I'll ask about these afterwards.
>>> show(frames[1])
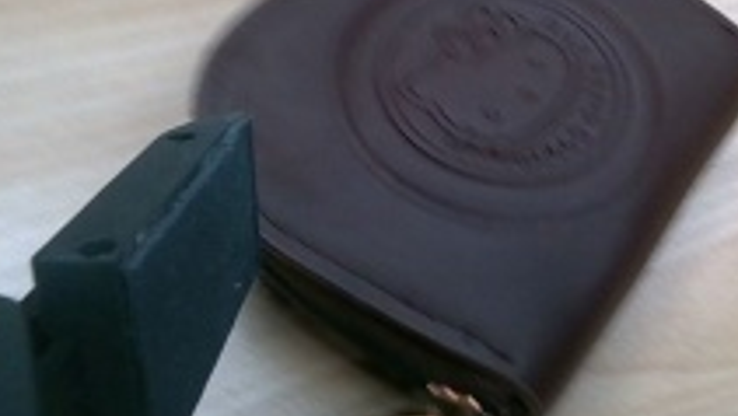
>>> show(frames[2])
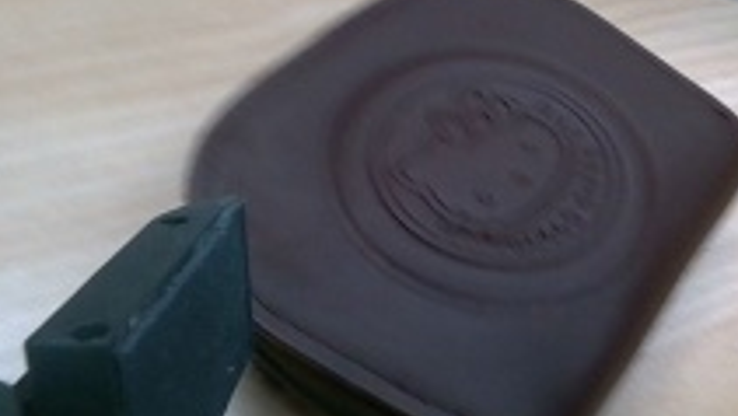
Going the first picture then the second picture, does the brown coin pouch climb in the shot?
no

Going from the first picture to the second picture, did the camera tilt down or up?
up

